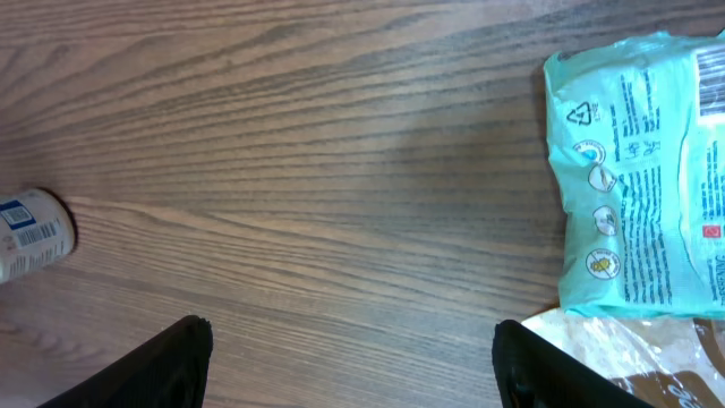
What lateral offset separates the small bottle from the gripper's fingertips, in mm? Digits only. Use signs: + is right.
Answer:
-259
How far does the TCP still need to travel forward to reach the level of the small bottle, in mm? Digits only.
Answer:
183
